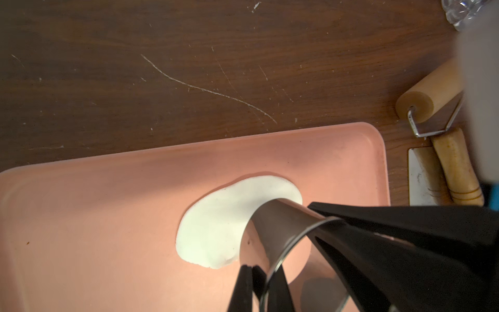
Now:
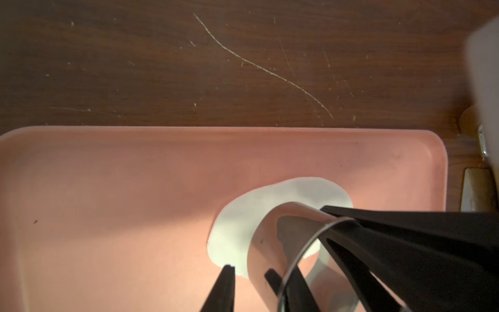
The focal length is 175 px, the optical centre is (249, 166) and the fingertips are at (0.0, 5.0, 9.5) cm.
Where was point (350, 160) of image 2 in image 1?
[296, 156]
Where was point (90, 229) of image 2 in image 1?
[74, 244]
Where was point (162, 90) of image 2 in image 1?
[122, 121]
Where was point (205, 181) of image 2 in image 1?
[167, 192]
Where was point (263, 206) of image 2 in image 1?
[222, 206]
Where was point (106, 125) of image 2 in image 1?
[78, 156]
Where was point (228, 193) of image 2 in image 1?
[189, 199]
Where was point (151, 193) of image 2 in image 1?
[122, 208]
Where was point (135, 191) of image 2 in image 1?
[108, 208]
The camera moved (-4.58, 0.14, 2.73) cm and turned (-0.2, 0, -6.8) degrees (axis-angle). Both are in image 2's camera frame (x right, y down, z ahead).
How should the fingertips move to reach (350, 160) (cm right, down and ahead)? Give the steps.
In image 1: (296, 156)
Lens distortion: small
With the camera's turn undone = (296, 156) rotated by (0.2, 0, 6.8) degrees = (297, 161)
Parallax in x = 297 - 350 = -53 px
Pixels from centre = 297 - 249 = 48 px
Depth = (focal length * move right - pixels from centre * move ahead) / parallax = (175 * (-4.58) - 48 * 2.73) / (-53) = (-801.5 - 131.04) / (-53) = -932.54 / (-53) = 17.6 cm
Right of the camera = (x - centre x) * depth / focal length = (350 - 249) * 17.6 / 175 = 10.2 cm
Down from the camera = (y - centre y) * depth / focal length = (160 - 166) * 17.6 / 175 = -0.6 cm
Offset = (right, down, depth) - fingertips = (10.2, -0.6, 17.6) - (0.0, 5.0, 9.5) = (10.2, -5.6, 8.1) cm
Would the fingertips close on that exact spot? no
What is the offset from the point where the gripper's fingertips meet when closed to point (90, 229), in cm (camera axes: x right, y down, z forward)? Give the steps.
In image 1: (74, 244)
Lens distortion: small
With the camera's turn undone = (74, 244) rotated by (0.2, 0, 6.8) degrees = (66, 222)
Parallax in x = 66 - 90 = -24 px
Pixels from centre = 66 - 249 = -183 px
Depth = (focal length * move right - pixels from centre * move ahead) / parallax = (175 * (-4.58) - (-183) * 2.73) / (-24) = (-801.5 - (-499.59)) / (-24) = -301.91 / (-24) = 12.6 cm
Right of the camera ≈ -11.5 cm
Down from the camera ≈ 4.3 cm
Offset = (right, down, depth) - fingertips = (-11.5, 4.3, 12.6) - (0.0, 5.0, 9.5) = (-11.5, -0.7, 3.1) cm
Would the fingertips close on that exact spot? no
